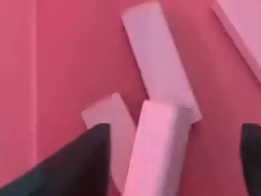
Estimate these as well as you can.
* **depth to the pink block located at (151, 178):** 7.0 in
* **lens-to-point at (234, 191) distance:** 7.9 in
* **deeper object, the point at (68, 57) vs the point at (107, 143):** the point at (68, 57)
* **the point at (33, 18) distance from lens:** 8.5 in
